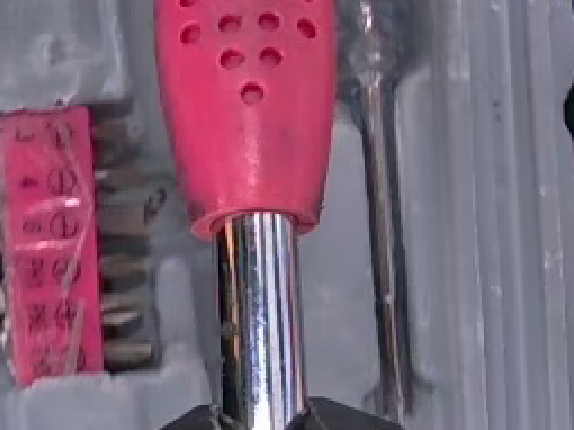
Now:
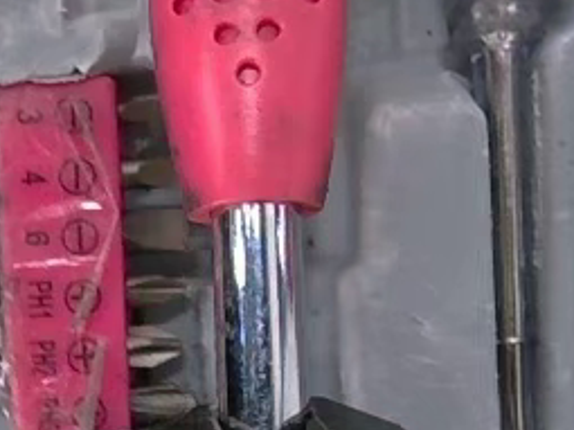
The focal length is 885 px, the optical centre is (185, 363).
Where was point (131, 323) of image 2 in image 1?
[103, 290]
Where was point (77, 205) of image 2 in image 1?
[62, 202]
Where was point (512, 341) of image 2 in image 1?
[387, 299]
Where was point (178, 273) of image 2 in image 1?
[138, 253]
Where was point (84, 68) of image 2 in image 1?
[66, 100]
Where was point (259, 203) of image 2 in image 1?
moved
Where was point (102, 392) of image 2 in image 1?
[82, 343]
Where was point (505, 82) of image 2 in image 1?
[375, 109]
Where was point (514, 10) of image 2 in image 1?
[379, 57]
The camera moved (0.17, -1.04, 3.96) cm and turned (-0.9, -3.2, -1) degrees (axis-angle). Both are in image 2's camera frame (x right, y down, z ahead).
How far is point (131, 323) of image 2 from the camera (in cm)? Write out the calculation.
In image 1: (103, 290)
Lens distortion: small
With the camera's turn undone = (103, 290) rotated by (0.9, 3.2, 1) degrees = (154, 275)
Parallax in y = 275 - 323 = -48 px
Pixels from centre = 275 - 363 = -88 px
Depth = (focal length × move down - pixels from centre × move ahead) / parallax = (885 × (-1.04) - (-88) × 3.96) / (-48) = (-920.4 - (-348.48)) / (-48) = -571.92 / (-48) = 11.9 cm
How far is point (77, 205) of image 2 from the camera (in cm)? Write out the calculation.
In image 1: (62, 202)
Lens distortion: small
With the camera's turn undone = (62, 202) rotated by (0.9, 3.2, 1) degrees = (115, 187)
Parallax in x = 115 - 77 = 38 px
Pixels from centre = 115 - 185 = -70 px
Depth = (focal length × move right - pixels from centre × move ahead) / parallax = (885 × 0.17 - (-70) × 3.96) / 38 = (150.45 - (-277.2)) / 38 = 427.65 / 38 = 11.3 cm
